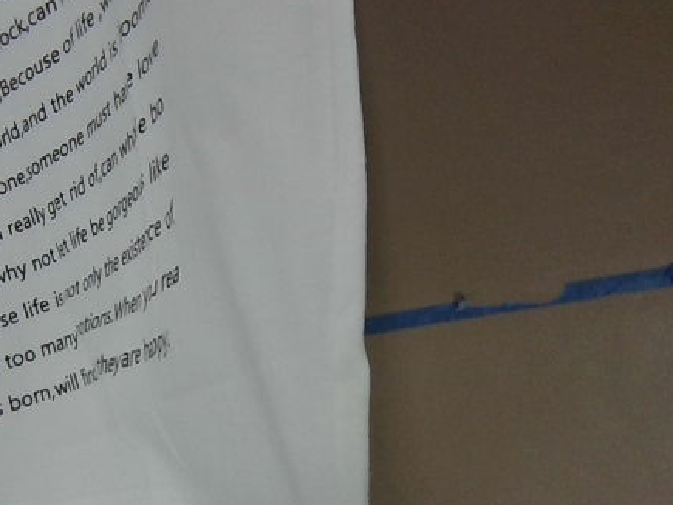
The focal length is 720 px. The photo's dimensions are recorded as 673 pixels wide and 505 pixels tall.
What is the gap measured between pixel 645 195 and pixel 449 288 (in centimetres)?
10.0

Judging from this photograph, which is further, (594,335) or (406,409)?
(406,409)

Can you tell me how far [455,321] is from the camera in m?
0.370

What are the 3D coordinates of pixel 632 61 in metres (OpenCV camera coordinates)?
(0.128, -0.083, 0.324)

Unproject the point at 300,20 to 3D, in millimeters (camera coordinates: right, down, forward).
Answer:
(-17, -106, 333)

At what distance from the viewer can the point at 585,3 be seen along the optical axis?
0.321 metres

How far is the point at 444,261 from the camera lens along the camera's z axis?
0.367 m

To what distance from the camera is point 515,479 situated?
15.23 inches

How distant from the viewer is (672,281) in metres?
0.344

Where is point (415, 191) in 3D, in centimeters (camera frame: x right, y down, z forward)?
(3.9, -3.0, 35.9)

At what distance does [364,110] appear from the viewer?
1.153 ft

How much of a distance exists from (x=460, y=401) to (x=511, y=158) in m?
0.130

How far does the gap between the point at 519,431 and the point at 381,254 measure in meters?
0.118

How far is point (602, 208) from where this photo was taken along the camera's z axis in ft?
1.128

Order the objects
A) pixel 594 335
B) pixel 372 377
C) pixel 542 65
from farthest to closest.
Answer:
pixel 372 377 > pixel 594 335 > pixel 542 65

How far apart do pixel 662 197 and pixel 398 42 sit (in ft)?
0.459

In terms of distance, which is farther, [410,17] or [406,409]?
[406,409]

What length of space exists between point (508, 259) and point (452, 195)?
4.2cm

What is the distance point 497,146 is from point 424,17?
0.068 meters

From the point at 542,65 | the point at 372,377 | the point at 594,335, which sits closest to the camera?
the point at 542,65

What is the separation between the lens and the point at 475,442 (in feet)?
1.269

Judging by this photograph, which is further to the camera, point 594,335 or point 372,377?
point 372,377

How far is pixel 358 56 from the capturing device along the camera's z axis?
34.4 centimetres
